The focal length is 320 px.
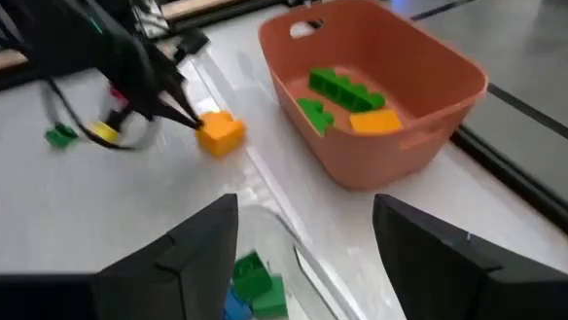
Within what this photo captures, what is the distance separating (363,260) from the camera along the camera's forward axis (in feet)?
1.124

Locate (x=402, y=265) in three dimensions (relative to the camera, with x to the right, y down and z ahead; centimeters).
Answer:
(3.2, 2.9, 8.7)

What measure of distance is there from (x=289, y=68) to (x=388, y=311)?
1.213 ft

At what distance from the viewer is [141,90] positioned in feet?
1.113

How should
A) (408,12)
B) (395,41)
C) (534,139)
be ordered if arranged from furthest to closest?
(408,12) → (534,139) → (395,41)

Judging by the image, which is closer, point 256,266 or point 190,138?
point 256,266

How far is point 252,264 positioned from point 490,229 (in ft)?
0.868

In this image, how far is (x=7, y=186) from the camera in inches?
17.76

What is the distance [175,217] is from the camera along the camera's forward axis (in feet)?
1.289

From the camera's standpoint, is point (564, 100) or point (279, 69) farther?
point (564, 100)

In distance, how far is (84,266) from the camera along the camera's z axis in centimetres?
35.9

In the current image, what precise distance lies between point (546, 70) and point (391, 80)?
202.4cm

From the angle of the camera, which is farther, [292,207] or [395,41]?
[395,41]

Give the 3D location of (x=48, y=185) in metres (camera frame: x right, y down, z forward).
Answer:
(-0.345, 0.037, 0.446)

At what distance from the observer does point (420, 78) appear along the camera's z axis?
438 millimetres

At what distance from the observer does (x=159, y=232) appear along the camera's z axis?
0.380 m

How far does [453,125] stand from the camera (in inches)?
13.31

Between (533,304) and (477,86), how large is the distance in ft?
1.254

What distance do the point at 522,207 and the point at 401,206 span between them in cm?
36.6

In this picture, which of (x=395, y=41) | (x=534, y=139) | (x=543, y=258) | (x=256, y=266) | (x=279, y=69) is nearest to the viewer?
(x=256, y=266)

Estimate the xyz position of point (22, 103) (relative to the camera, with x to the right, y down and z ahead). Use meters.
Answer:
(-0.507, -0.110, 0.588)

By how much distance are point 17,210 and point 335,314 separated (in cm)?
44.1

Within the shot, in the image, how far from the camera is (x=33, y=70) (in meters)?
0.642
